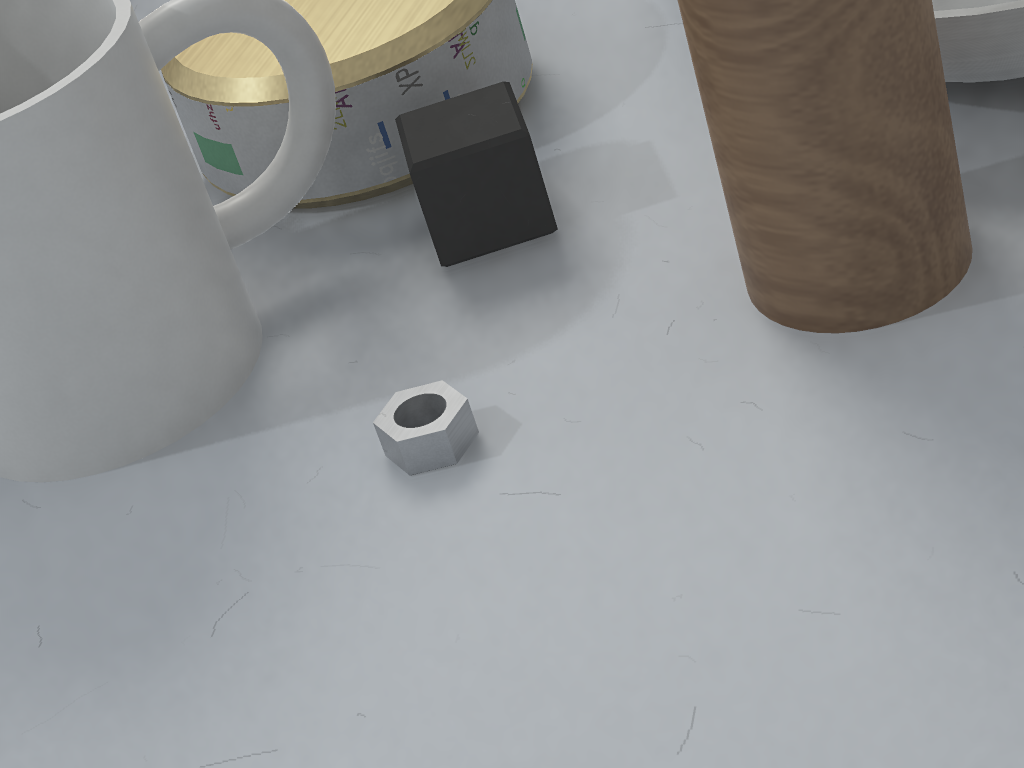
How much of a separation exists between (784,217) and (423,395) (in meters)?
0.08

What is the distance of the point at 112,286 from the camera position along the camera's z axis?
402 mm

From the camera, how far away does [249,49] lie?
480mm

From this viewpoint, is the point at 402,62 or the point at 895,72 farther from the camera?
the point at 402,62

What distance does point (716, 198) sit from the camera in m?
0.44

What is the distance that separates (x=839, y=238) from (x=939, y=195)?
0.02 m

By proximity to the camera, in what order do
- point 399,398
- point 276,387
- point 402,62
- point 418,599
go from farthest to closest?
point 402,62, point 276,387, point 399,398, point 418,599

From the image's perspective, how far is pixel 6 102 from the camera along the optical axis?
44.3cm

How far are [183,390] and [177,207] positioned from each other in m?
0.04

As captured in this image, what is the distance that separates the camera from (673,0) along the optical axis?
1.716 feet

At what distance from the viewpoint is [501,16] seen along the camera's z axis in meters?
0.48

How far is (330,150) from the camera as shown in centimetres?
47.0

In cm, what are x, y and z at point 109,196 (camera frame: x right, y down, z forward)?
(-7.6, -3.5, 39.5)

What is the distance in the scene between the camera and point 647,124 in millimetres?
476

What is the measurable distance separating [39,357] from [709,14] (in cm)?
14.4

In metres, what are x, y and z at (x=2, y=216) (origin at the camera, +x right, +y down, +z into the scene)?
(-0.094, -0.031, 0.386)

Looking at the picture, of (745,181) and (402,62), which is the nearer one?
(745,181)

